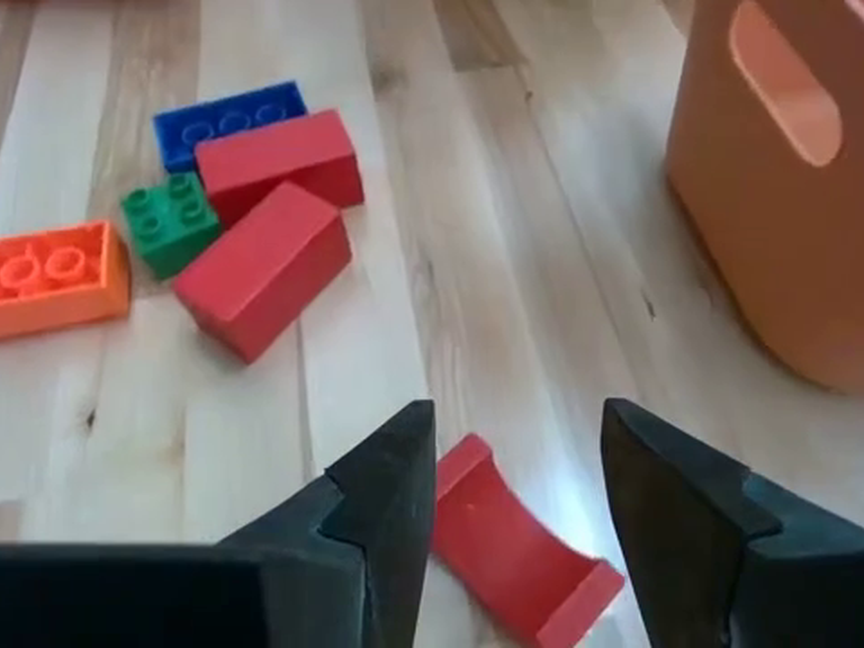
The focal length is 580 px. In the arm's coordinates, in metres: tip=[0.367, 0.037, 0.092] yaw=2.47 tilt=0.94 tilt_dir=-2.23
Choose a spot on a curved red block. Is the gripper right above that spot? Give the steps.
Curved red block: at (517, 544)
Spot straight below the gripper: (494, 538)
Offset right in the picture ≈ 0.007 m
Offset up in the picture ≈ -0.001 m
Picture right, in the arm's axes = (cos(yaw), sin(yaw)) = (cos(2.47), sin(2.47)) = (-0.783, 0.622)
Picture up, in the arm's axes = (-sin(yaw), cos(yaw)) = (-0.622, -0.783)
Move = offset right × picture right + offset up × picture up = 0.007 × (-0.783, 0.622) + (-0.001) × (-0.622, -0.783) = (-0.005, 0.005) m
Target = tip + move = (0.367, 0.037) + (-0.005, 0.005) = (0.362, 0.042) m
Length of the move = √((-0.005)² + 0.005²) = 0.007 m
Lined up (within 0.02 m)? 0.007 < 0.02, so yes
